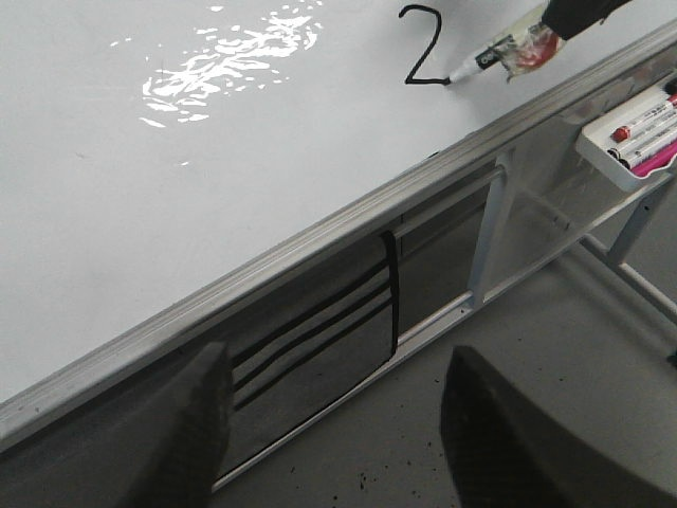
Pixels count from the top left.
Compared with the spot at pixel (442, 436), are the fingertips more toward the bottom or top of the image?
top
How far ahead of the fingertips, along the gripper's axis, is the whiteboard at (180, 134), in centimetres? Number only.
21.1
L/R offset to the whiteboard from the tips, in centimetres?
left 9.0
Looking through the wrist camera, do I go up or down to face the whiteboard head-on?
up
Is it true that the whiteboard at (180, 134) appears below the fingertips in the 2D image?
no
